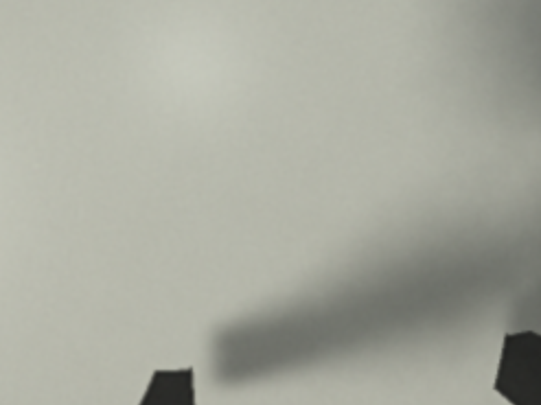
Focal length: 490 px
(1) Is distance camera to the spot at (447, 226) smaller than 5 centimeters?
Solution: no
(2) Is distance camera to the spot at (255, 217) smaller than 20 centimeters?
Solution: yes
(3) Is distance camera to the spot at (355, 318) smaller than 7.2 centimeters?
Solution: no
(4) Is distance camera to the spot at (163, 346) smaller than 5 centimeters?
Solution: no
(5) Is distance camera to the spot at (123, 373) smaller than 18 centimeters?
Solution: yes
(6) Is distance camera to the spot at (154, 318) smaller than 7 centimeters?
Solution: no
